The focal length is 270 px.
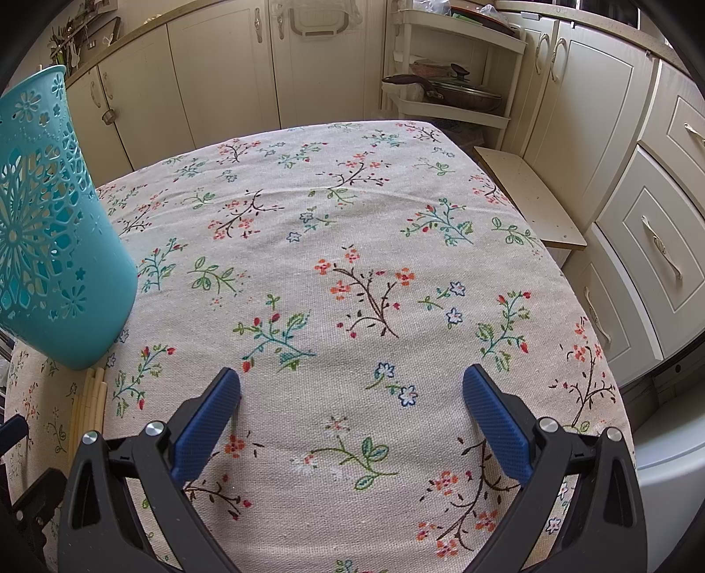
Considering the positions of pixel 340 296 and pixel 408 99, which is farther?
pixel 408 99

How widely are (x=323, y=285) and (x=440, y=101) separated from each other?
2.420 feet

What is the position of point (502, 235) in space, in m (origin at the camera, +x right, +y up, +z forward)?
(0.102, 0.042, 0.162)

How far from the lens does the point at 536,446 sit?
5.7 centimetres

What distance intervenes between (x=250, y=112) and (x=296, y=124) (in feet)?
0.600

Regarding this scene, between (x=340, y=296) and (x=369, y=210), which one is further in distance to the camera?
(x=369, y=210)

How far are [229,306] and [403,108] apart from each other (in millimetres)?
726

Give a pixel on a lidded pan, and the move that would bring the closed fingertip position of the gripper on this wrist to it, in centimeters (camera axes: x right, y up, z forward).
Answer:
[450, 91], offset (26.1, 59.3, 40.9)

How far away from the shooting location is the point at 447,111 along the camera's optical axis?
23.27 inches

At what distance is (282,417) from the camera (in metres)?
0.104

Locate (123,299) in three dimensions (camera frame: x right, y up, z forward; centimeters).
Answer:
(-14.4, -0.2, 12.5)

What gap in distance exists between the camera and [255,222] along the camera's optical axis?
0.561 feet

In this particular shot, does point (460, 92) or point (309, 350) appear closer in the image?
point (309, 350)

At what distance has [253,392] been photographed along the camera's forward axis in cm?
11.2

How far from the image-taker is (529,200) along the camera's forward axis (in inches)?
18.80

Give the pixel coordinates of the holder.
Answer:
[49, 247]

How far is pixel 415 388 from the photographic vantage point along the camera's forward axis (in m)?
0.112

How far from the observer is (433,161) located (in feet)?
0.700

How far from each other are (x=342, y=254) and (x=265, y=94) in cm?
92.9
